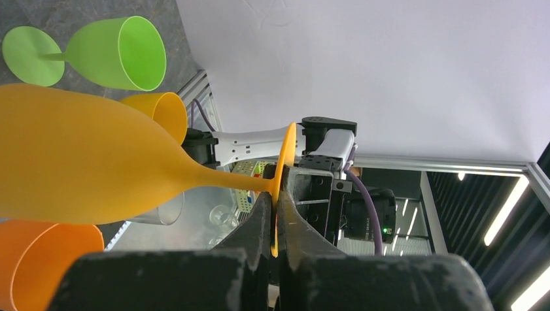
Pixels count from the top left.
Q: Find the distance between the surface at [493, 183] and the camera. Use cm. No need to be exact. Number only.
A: 287
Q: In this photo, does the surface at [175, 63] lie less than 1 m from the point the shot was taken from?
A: yep
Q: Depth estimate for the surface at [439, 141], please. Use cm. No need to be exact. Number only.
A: 79
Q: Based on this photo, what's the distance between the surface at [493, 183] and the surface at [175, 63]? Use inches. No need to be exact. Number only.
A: 133
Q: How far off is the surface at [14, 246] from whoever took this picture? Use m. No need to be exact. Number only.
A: 0.23
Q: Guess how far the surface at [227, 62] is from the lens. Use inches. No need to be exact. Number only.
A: 31
